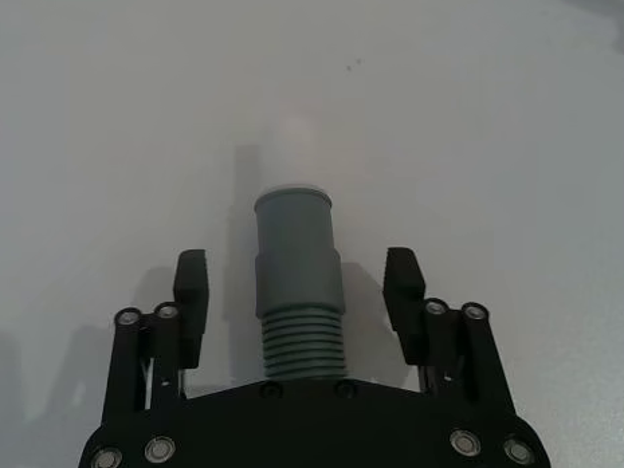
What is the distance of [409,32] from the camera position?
8.82 inches

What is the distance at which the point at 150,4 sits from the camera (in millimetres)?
231

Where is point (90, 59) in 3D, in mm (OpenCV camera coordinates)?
(-96, -75, 218)

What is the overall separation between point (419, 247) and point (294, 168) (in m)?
0.05

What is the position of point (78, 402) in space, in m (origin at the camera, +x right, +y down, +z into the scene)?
(-0.075, 0.054, 0.167)

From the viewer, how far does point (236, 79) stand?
0.21m

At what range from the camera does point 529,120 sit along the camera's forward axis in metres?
0.21

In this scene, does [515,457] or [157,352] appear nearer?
[515,457]

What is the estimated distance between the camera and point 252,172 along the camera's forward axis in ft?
0.65

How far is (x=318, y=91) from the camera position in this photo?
0.21m

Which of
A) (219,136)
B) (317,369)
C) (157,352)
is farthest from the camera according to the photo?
(219,136)

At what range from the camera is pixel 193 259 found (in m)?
0.16

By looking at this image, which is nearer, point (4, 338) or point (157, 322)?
point (157, 322)

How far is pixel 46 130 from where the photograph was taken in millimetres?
205

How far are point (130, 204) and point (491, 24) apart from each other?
167 mm

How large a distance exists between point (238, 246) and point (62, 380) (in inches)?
2.86

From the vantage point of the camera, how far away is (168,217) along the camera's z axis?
0.19 m

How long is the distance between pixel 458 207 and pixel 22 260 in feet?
0.52

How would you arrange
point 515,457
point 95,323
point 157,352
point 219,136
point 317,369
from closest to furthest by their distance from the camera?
1. point 515,457
2. point 157,352
3. point 317,369
4. point 95,323
5. point 219,136

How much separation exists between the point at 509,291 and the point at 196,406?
0.12m

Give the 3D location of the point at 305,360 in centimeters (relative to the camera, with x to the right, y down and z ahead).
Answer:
(-0.2, 3.6, 15.4)

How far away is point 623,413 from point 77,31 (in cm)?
25.2
